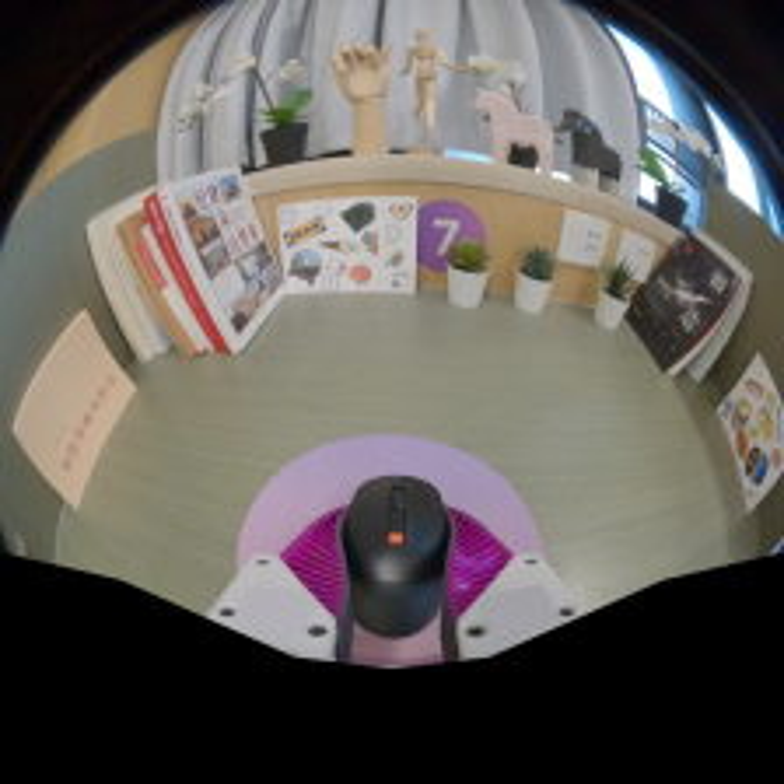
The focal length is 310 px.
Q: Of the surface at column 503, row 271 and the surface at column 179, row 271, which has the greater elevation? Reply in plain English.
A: The surface at column 179, row 271 is higher.
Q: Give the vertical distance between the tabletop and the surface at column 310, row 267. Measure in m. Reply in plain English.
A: Its height is 0.044 metres.
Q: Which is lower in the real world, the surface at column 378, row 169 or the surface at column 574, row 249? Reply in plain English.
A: It's the surface at column 574, row 249.
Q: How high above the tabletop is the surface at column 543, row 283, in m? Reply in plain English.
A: Its height is 0.056 metres.
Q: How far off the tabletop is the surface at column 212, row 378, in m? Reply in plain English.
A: Its height is 0.000 metres.
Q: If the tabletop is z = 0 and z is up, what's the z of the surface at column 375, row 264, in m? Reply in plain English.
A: It's 0.046 metres up.
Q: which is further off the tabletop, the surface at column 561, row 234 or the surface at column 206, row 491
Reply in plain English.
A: It's the surface at column 561, row 234.
